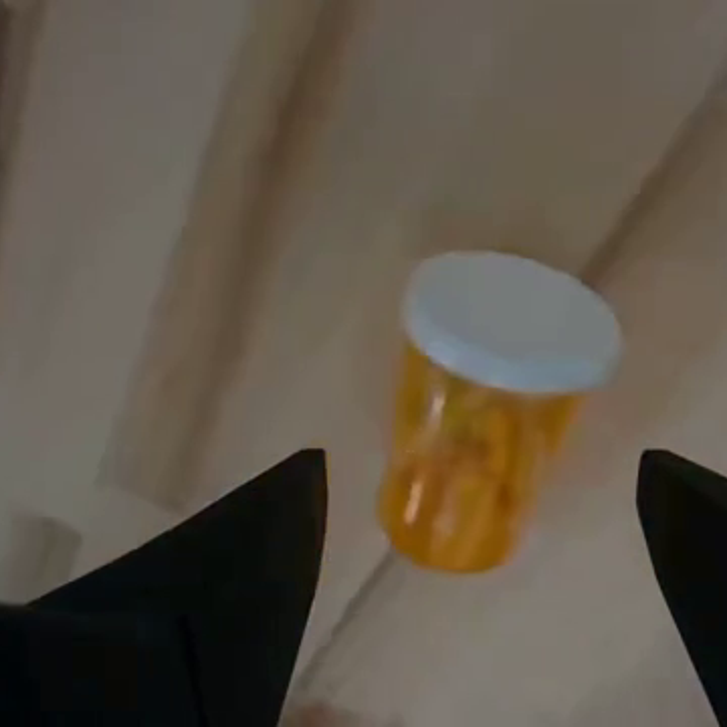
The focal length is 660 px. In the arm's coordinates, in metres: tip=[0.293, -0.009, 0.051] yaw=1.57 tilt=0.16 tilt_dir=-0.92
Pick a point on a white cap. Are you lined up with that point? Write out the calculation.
White cap: pixel (505, 322)
Going straight down, the gripper lands at: (499, 409)
Gap right in the picture ≈ 0.000 m
Gap up in the picture ≈ 0.015 m
Picture right, in the arm's axes = (cos(yaw), sin(yaw)) = (cos(1.57), sin(1.57)) = (0.001, 1.000)
Picture up, in the arm's axes = (-sin(yaw), cos(yaw)) = (-1.000, 0.001)
Move = gap right × picture right + gap up × picture up = 0.000 × (0.001, 1.000) + 0.015 × (-1.000, 0.001) = (-0.015, 0.000) m
Goal = tip + move = (0.293, -0.009) + (-0.015, 0.000) = (0.278, -0.009) m
Distance to move = √((-0.015)² + 0.000²) = 0.015 m
Lined up (within 0.02 m)? 0.015 < 0.02, so yes
